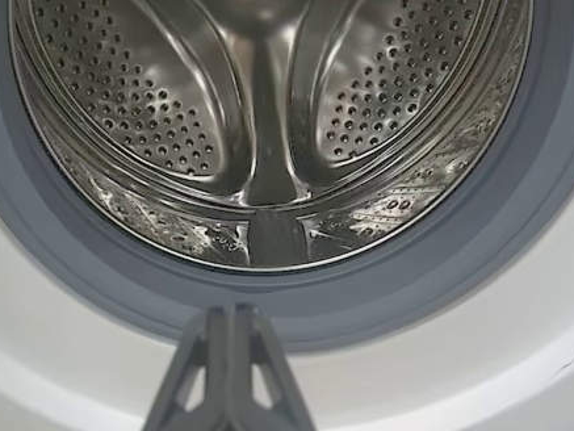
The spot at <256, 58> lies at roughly 28.0 in from the camera.
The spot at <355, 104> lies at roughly 29.4 in from the camera.
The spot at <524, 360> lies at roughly 16.4 in from the camera.
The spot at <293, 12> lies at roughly 27.2 in from the camera.
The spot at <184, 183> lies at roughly 30.4 in from the camera.
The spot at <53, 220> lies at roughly 14.1 in from the camera.
